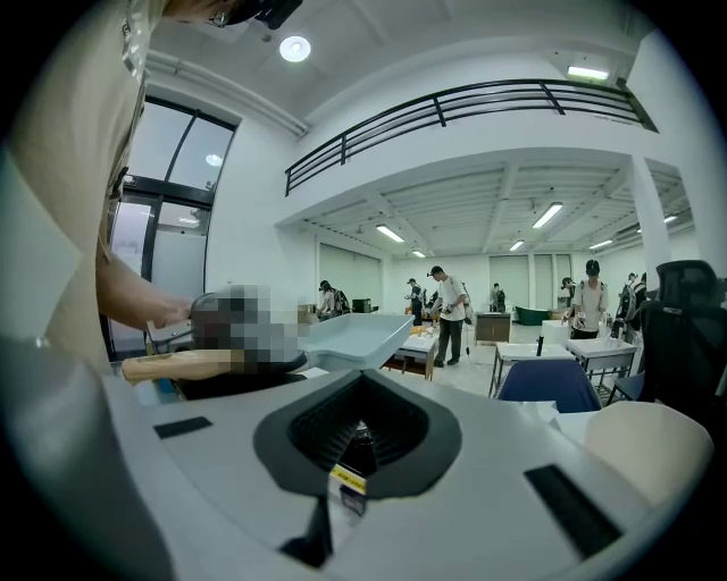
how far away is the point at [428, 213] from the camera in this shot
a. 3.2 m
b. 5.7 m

a. 3.2 m

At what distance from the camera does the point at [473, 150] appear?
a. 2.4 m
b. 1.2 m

b. 1.2 m

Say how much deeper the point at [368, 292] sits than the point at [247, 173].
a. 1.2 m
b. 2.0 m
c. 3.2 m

c. 3.2 m

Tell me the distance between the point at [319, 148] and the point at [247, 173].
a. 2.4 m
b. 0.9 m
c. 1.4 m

c. 1.4 m

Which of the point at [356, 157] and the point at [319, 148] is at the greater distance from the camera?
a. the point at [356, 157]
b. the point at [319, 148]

b. the point at [319, 148]

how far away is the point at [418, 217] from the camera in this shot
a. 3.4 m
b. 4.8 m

a. 3.4 m

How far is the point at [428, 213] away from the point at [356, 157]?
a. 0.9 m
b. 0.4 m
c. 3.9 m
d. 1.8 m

d. 1.8 m

